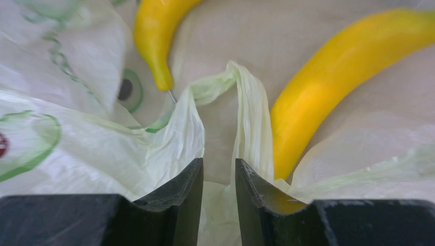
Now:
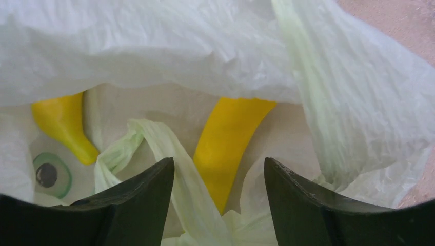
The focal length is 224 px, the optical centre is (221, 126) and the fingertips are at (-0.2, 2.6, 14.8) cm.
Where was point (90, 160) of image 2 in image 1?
[165, 86]
